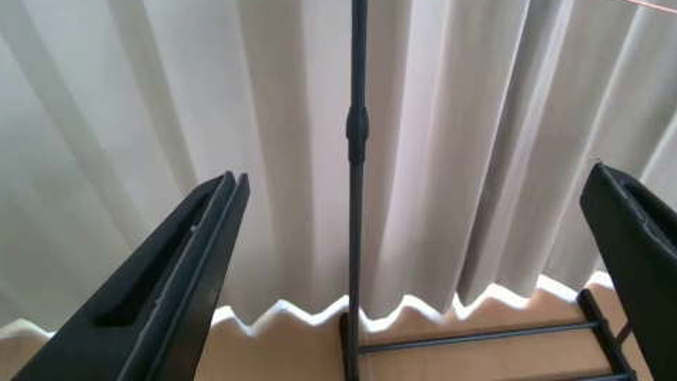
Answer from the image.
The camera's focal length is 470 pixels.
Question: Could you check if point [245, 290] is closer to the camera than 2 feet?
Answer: No

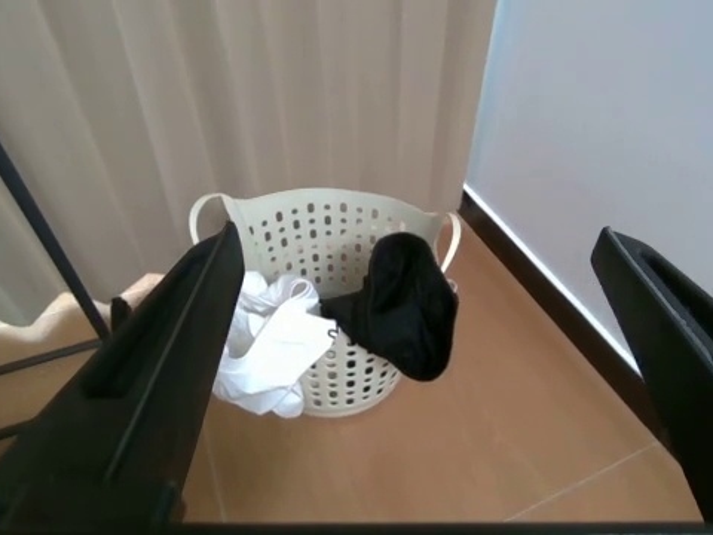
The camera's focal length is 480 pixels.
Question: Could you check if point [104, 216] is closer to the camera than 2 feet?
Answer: No

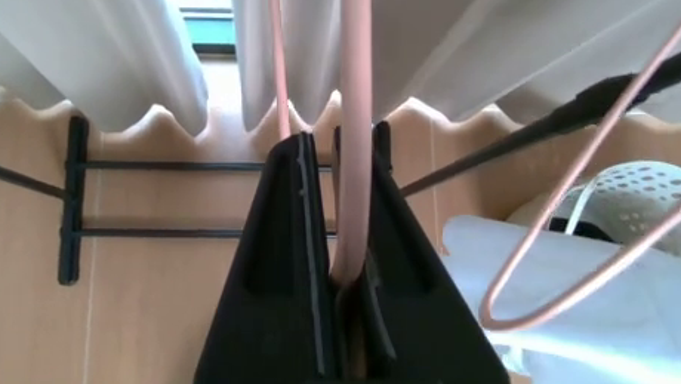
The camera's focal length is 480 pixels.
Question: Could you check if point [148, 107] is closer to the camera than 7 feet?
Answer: Yes

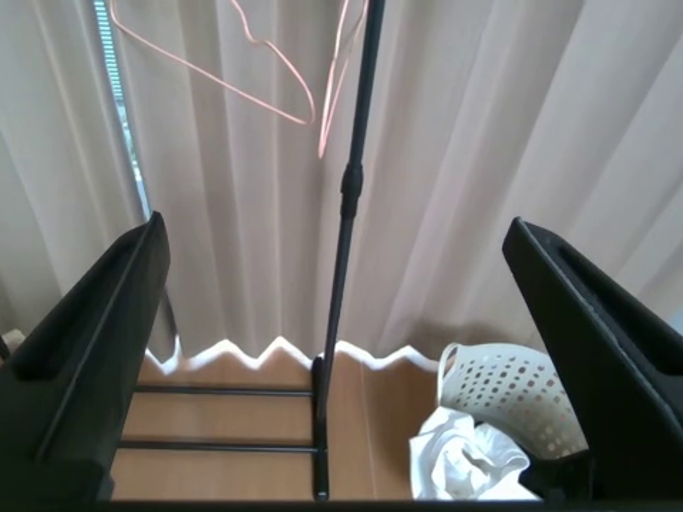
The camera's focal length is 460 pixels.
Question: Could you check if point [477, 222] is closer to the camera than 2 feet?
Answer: No

